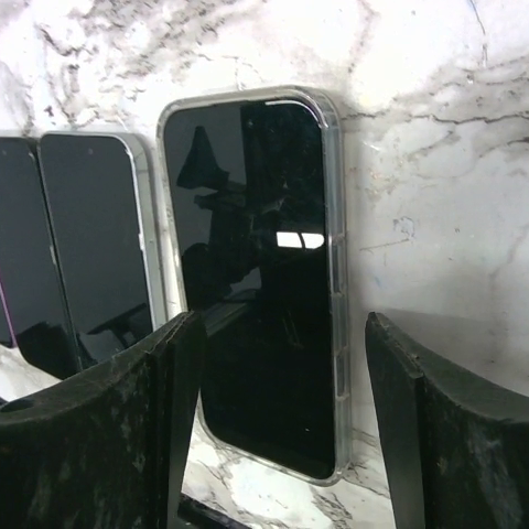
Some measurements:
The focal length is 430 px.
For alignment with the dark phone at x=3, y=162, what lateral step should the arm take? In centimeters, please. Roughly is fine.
15 cm left
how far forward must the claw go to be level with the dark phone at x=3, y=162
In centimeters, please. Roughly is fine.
~11 cm
